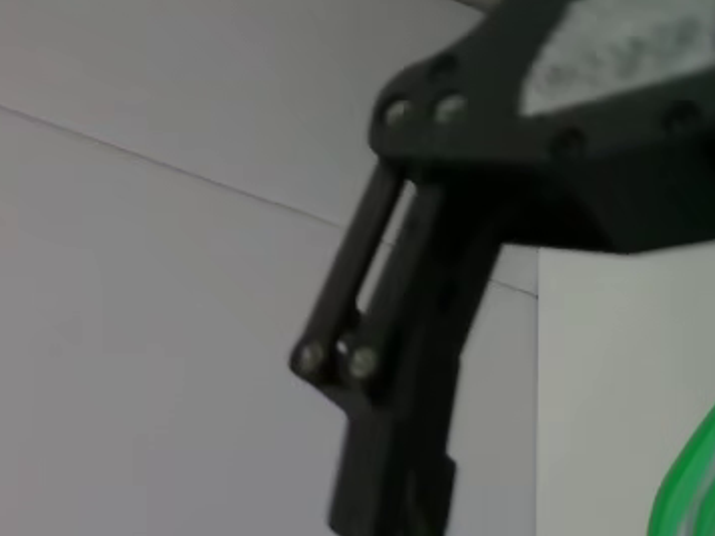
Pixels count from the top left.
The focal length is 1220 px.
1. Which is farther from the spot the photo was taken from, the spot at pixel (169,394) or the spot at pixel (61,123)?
spot at pixel (61,123)
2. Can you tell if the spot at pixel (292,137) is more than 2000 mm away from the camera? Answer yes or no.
no
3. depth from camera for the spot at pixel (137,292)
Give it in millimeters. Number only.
665
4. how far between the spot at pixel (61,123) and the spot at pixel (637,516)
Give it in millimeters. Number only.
411
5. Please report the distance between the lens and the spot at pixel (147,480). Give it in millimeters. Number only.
586
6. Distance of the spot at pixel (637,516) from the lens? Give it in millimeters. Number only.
510
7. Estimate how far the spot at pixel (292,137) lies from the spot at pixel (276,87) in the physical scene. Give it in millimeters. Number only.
48
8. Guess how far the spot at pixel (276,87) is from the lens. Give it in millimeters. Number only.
831
